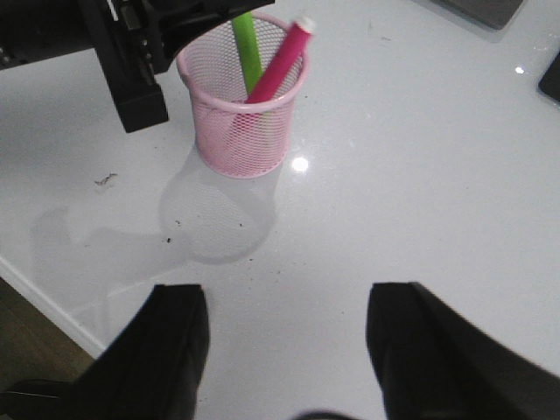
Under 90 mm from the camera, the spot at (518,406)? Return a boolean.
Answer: True
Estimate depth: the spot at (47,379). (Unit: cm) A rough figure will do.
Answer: About 93 cm.
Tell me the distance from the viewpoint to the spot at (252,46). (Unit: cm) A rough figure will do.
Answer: About 31 cm.
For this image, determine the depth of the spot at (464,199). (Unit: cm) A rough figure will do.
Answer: About 37 cm.
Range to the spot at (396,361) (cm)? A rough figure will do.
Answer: About 9 cm.
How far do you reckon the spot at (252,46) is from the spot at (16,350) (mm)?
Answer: About 927 mm.
